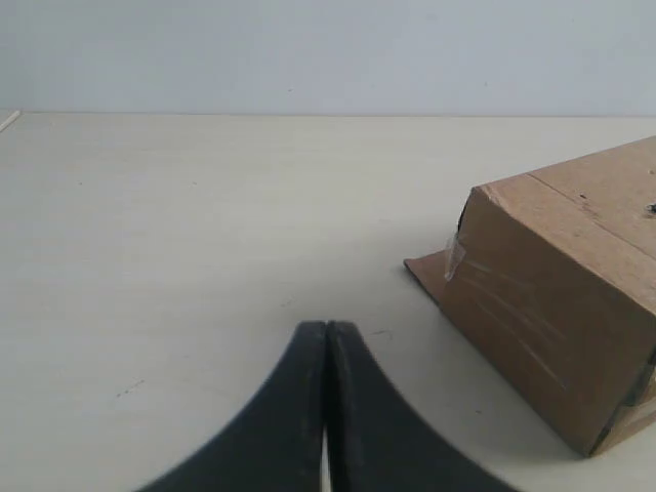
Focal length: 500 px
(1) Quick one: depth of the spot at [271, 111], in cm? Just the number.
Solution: 68.1
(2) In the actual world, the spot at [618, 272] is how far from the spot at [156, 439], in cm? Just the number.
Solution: 26.7
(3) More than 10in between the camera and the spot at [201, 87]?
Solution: yes
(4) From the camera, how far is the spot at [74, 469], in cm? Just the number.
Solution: 27.8
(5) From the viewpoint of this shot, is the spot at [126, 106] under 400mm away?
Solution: no
